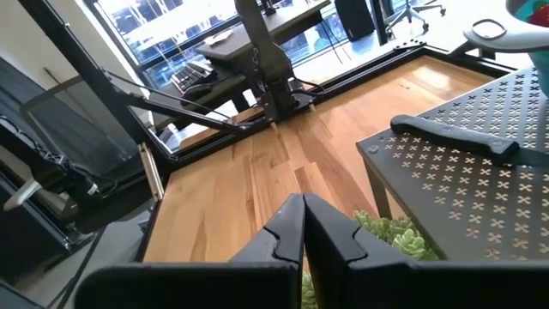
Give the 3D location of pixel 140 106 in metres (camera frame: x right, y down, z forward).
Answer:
(-0.327, -0.112, 0.648)

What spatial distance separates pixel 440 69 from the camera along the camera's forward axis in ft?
1.990

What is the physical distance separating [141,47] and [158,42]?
214mm

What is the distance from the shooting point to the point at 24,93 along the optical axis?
2.338m

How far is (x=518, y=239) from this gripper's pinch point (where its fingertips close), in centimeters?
13.9

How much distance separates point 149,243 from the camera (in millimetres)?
540

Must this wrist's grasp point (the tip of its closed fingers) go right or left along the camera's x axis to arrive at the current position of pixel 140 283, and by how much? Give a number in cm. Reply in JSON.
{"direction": "left", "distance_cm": 2.8}

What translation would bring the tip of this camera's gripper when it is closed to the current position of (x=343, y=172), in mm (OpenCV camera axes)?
(97, 12, 363)

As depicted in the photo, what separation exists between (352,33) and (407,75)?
9.567ft

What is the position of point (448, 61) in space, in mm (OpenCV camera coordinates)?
(374, -208, 614)

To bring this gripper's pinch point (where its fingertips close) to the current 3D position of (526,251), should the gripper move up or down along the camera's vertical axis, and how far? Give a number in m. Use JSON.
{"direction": "down", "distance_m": 0.035}

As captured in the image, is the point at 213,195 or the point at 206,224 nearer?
the point at 206,224

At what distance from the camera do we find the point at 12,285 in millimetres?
2238

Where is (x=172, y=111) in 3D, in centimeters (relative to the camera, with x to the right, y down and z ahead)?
(-25.9, -10.5, 67.1)

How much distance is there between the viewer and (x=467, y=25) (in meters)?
0.214

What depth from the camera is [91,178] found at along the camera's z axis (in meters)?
0.781

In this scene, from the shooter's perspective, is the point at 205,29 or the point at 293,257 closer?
the point at 293,257

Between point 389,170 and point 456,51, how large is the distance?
0.498m

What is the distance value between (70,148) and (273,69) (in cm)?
158.8

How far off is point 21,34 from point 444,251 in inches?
148.60

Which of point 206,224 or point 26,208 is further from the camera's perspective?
point 26,208

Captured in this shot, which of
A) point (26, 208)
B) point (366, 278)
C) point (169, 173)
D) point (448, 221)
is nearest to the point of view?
point (366, 278)

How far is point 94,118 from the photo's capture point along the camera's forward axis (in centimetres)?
172.5

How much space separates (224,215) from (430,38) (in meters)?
0.662

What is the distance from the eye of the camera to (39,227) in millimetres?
2216

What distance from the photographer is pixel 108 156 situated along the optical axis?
177.8cm

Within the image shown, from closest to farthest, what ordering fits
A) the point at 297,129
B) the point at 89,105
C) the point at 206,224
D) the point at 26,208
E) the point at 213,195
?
1. the point at 206,224
2. the point at 213,195
3. the point at 297,129
4. the point at 89,105
5. the point at 26,208
